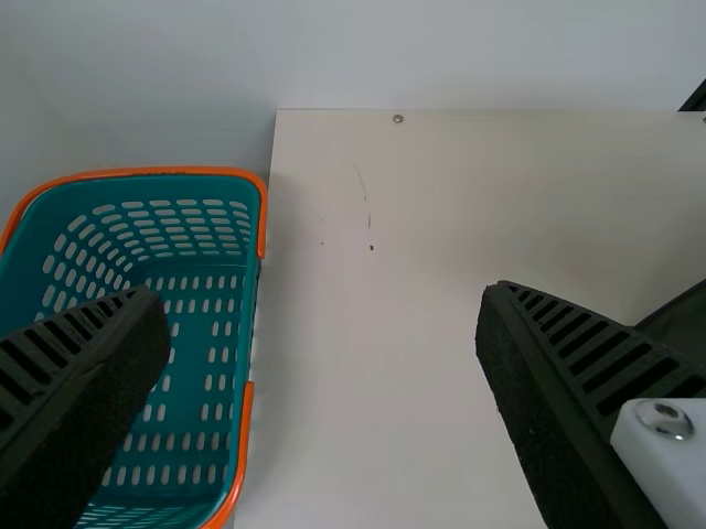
Input: How distant is the basket located at <154, 172> from the point at <489, 157>? No need to be exact.
Output: 0.42 metres.
Input: Can you tell me whether the point at <563, 126> or the point at <473, 234> is closer to the camera?
Output: The point at <473, 234>.
Input: From the camera, how far is the basket located at <154, 172>? No need to be exact.
Output: 0.51 metres.
Input: Where along the depth axis is the point at <350, 341>, counting from the camera? No need to be exact.
Output: 0.45 metres.
Input: the depth at the point at <489, 157>? No need to be exact.
Output: 0.57 metres.
Input: What's the depth to the point at <627, 27>? No need to be exact.
Output: 0.50 metres.
